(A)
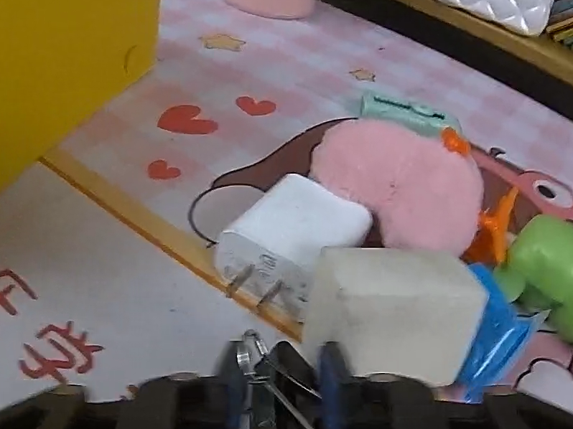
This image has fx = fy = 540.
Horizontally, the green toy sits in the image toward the right.
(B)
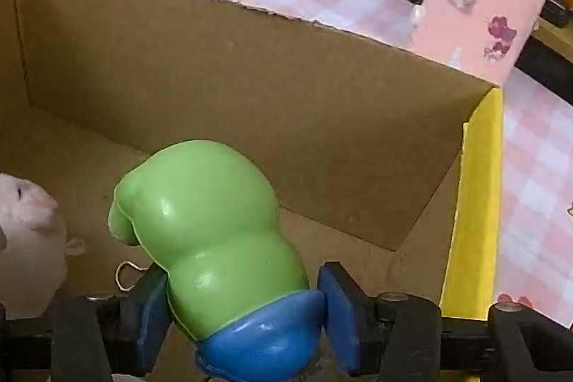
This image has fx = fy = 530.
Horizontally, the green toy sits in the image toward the left.
